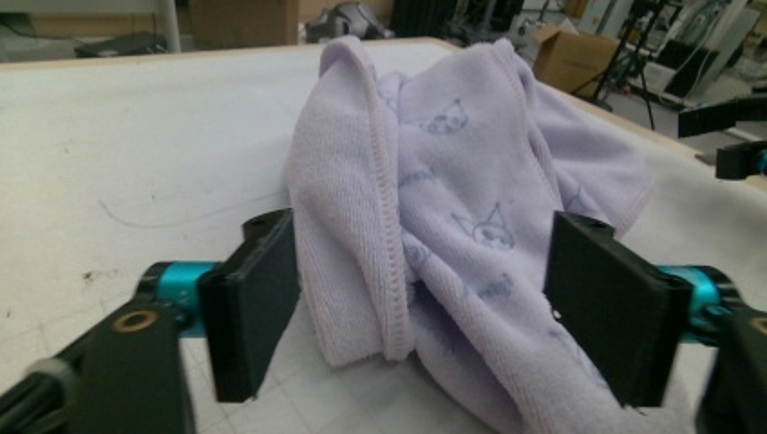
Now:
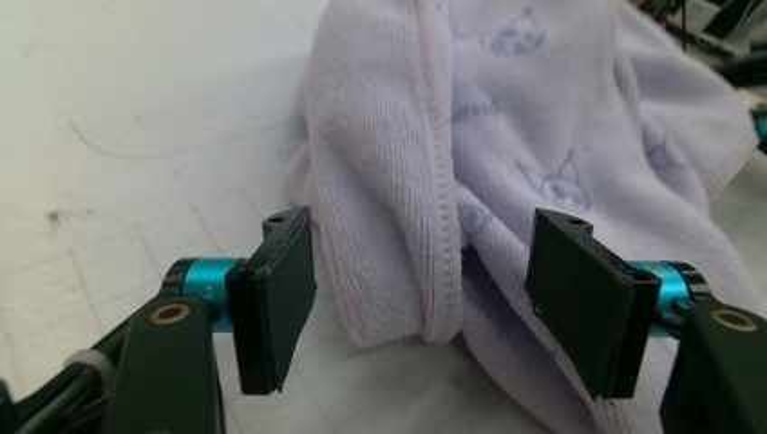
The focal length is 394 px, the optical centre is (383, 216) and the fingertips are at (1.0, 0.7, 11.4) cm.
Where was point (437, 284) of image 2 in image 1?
[388, 307]
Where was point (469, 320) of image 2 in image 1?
[419, 339]
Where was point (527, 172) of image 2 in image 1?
[460, 221]
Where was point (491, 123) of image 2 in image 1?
[429, 186]
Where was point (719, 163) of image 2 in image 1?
[625, 208]
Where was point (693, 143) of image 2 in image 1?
[605, 193]
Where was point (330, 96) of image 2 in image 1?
[306, 172]
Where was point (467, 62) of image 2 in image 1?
[410, 141]
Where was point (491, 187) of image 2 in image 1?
[430, 232]
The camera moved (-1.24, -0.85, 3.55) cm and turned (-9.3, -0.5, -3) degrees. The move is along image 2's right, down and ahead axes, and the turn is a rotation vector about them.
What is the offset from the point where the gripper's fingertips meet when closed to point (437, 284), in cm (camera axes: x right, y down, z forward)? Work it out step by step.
In image 1: (388, 307)
Lens distortion: small
Corrected for the turn = (388, 307) rotated by (9.3, 0.5, 3) degrees = (388, 242)
Parallax in x = 388 - 437 = -49 px
Pixels from centre = 388 - 383 = 5 px
Depth = (focal length · move right - pixels from centre · move ahead) / parallax = (394 · (-1.24) - 5 · 3.55) / (-49) = (-488.56 - 17.75) / (-49) = -506.31 / (-49) = 10.3 cm
Right of the camera = (x - centre x) · depth / focal length = (437 - 383) · 10.3 / 394 = 1.4 cm
Down from the camera = (y - centre y) · depth / focal length = (284 - 216) · 10.3 / 394 = 1.8 cm
Offset = (right, down, depth) - fingertips = (1.4, 1.8, 10.3) - (1.0, 0.7, 11.4) = (0.4, 1.1, -1.1) cm
Would the fingertips close on that exact spot? yes
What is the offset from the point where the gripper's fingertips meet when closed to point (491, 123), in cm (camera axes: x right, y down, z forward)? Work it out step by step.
In image 1: (429, 186)
Lens distortion: small
Corrected for the turn = (429, 186) rotated by (9.3, 0.5, 3) degrees = (437, 123)
Parallax in x = 437 - 491 = -54 px
Pixels from centre = 437 - 383 = 54 px
Depth = (focal length · move right - pixels from centre · move ahead) / parallax = (394 · (-1.24) - 54 · 3.55) / (-54) = (-488.56 - 191.7) / (-54) = -680.26 / (-54) = 12.6 cm
Right of the camera = (x - centre x) · depth / focal length = (491 - 383) · 12.6 / 394 = 3.5 cm
Down from the camera = (y - centre y) · depth / focal length = (123 - 216) · 12.6 / 394 = -3.0 cm
Offset = (right, down, depth) - fingertips = (3.5, -3.0, 12.6) - (1.0, 0.7, 11.4) = (2.5, -3.7, 1.2) cm
Would the fingertips close on that exact spot? no
